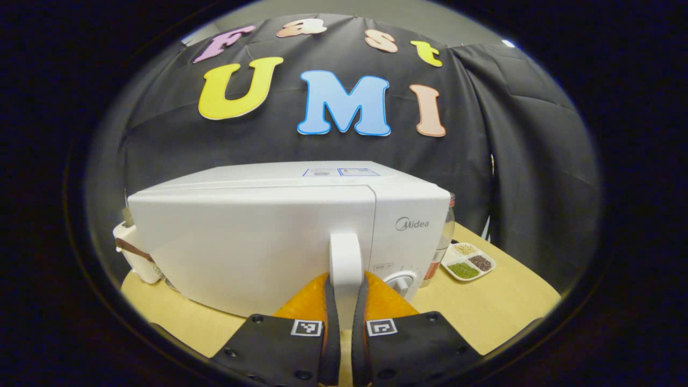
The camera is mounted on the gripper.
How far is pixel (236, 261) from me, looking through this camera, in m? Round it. 0.14 m.
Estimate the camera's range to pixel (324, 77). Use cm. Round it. 51 cm.
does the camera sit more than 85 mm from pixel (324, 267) Yes.
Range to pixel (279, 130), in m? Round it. 0.52 m.
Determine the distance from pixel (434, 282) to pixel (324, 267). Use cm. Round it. 34 cm.
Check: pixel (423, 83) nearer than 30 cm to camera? No.
